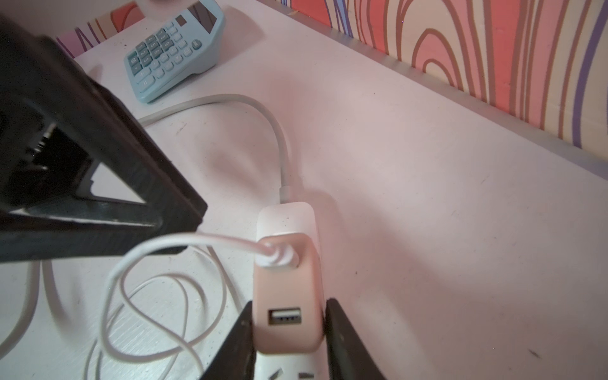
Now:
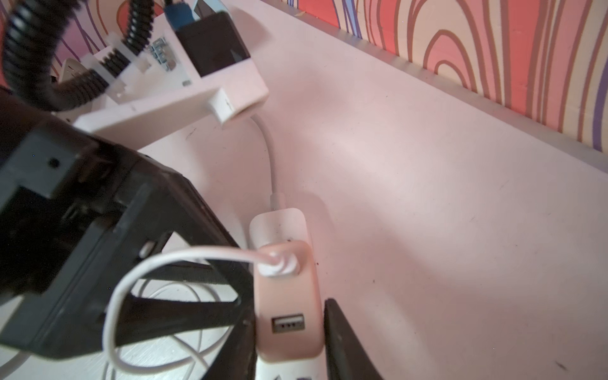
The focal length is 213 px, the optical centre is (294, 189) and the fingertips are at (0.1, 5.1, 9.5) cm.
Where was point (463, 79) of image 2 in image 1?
[449, 77]
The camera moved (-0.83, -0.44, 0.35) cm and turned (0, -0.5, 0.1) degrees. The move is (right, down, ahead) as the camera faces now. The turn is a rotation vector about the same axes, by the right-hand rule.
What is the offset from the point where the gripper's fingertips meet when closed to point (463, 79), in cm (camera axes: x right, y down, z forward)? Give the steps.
In image 1: (449, 77)
Lens distortion: small
Without the rotation = (449, 77) rotated by (0, 0.5, -0.1) degrees = (452, 76)
Shift in x = 452 - 463 = -11 px
Pixels from centre = 452 - 294 = 158 px
Depth = (focal length * move right - pixels from centre * move ahead) / shift = (213 * (-0.83) - 158 * 0.35) / (-11) = (-176.79 - 55.3) / (-11) = -232.09 / (-11) = 21.1 cm
Right of the camera ≈ 16.9 cm
Down from the camera ≈ -10.2 cm
From the fingertips = (right, down, depth) - fingertips = (16.9, -10.2, 21.1) - (0.1, 5.1, 9.5) = (16.8, -15.3, 11.6) cm
Between the fingers? no
